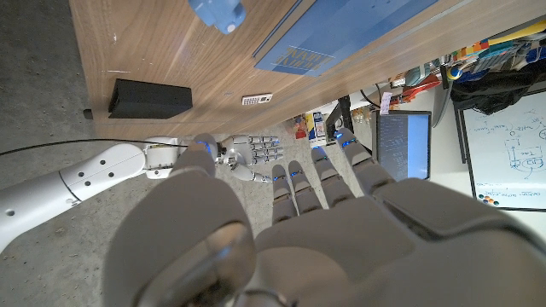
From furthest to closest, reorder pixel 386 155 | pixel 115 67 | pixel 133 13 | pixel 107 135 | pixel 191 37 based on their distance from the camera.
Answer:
pixel 386 155 > pixel 107 135 > pixel 115 67 > pixel 191 37 > pixel 133 13

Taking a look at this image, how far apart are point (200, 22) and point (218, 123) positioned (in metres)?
0.539

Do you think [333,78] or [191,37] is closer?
[191,37]

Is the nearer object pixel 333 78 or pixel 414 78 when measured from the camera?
pixel 333 78

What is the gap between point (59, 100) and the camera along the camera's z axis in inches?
24.14

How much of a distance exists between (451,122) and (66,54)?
8.577 feet

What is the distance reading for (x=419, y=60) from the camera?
20.63 inches

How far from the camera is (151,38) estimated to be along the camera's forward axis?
0.247 m

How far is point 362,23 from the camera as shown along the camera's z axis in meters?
0.265

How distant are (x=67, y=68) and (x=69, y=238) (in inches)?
20.17

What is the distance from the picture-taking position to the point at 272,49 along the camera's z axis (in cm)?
28.4

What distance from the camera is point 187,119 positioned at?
2.059 feet

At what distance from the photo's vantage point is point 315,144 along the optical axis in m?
1.212

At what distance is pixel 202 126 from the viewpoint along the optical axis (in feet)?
2.509

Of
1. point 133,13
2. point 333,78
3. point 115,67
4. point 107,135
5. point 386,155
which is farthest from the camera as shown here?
point 386,155

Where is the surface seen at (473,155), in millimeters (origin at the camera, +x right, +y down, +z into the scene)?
(1657, -56, 1573)

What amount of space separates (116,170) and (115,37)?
0.854 ft

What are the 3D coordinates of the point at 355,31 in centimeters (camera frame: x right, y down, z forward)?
(12.1, -18.0, 28.0)

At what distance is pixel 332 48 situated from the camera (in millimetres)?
313

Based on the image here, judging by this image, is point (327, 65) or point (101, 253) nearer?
point (327, 65)

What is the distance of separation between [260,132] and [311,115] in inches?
13.33

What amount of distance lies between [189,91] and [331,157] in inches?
57.21

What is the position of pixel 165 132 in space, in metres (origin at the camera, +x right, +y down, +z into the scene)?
(-0.423, -0.110, 0.741)
